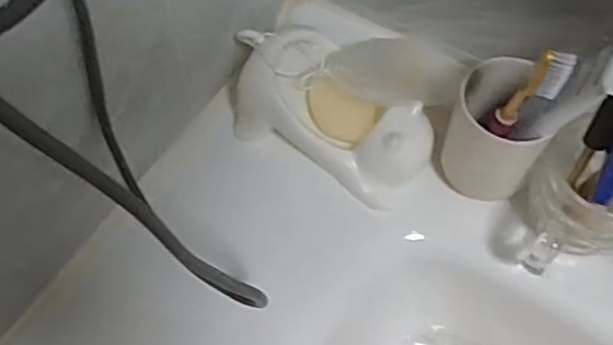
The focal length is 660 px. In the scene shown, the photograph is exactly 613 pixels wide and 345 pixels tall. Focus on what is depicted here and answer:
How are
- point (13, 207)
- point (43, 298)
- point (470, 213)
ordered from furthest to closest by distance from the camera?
1. point (470, 213)
2. point (43, 298)
3. point (13, 207)

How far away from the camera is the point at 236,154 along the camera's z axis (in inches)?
20.78

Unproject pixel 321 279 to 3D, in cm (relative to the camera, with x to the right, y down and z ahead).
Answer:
(1.1, 8.0, 49.0)

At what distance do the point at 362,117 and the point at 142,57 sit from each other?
0.572ft

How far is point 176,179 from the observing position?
1.672ft

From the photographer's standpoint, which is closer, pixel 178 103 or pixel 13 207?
pixel 13 207

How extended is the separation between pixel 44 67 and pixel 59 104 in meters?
0.03

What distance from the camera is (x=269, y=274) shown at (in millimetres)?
493

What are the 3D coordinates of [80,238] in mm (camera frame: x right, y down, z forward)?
(-159, 46, 462)

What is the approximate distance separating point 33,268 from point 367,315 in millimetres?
244

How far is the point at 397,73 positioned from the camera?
487 millimetres

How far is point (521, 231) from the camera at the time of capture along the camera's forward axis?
1.627 ft

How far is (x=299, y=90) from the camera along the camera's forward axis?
0.50 metres

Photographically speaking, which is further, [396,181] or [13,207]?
[396,181]

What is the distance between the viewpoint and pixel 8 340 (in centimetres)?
44.9

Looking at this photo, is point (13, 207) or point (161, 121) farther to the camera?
point (161, 121)

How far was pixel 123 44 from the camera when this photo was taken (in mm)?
401

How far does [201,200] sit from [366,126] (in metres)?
0.14

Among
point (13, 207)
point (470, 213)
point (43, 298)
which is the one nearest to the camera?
point (13, 207)

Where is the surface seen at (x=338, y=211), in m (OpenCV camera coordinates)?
(0.025, 0.030, 0.508)

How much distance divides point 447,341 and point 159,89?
330 mm

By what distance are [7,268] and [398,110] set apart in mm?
285

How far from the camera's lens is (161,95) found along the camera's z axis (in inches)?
18.71
